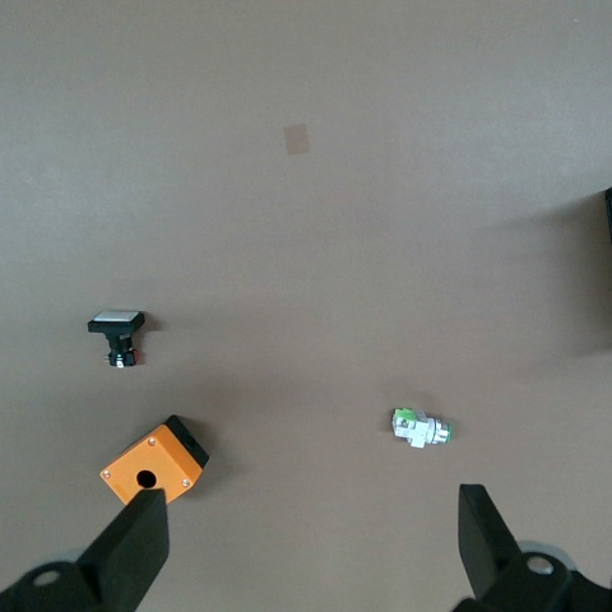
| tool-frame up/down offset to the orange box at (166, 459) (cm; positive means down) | 12.6 |
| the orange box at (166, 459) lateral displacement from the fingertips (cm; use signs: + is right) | -18.2 |
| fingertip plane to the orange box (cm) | 34.8 |
